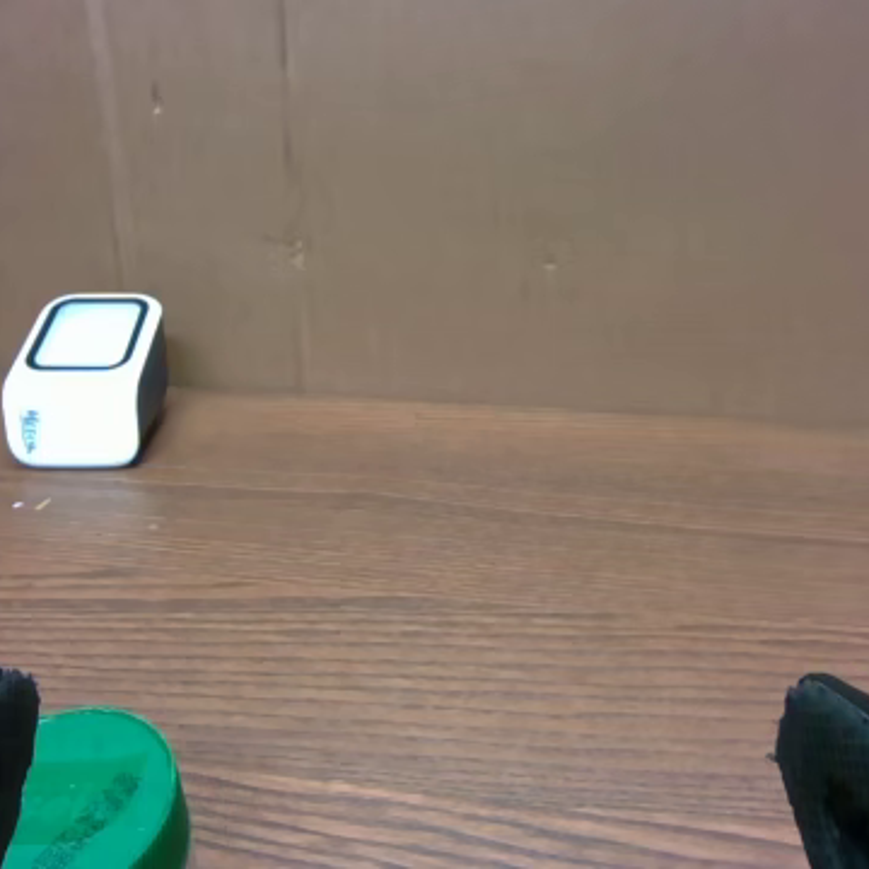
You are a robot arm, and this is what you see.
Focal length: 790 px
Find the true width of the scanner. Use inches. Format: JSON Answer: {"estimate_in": 4.1}
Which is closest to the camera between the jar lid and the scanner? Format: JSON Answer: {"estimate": "jar lid"}
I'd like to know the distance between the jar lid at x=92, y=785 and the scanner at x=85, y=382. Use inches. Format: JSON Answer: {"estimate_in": 14.1}
